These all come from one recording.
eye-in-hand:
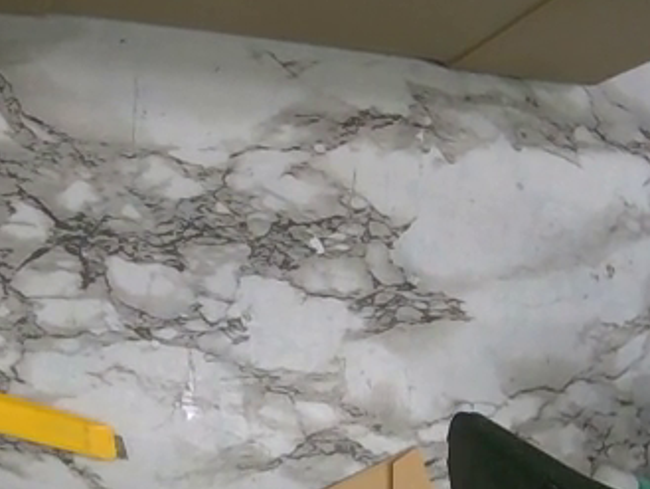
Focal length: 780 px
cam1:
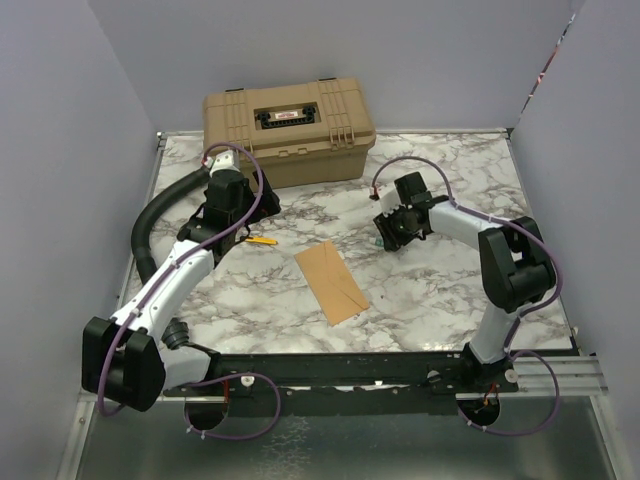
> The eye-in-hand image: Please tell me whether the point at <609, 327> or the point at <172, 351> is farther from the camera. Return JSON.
{"answer": "point at <609, 327>"}
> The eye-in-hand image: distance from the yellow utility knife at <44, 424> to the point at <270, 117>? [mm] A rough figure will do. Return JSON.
{"answer_mm": 174}
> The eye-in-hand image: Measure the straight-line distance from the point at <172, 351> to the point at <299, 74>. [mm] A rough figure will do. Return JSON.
{"answer_mm": 149}
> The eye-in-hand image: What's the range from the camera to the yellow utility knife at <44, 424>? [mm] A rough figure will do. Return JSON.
{"answer_mm": 287}
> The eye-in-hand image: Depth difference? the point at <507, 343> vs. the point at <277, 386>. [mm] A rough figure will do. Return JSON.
{"answer_mm": 65}
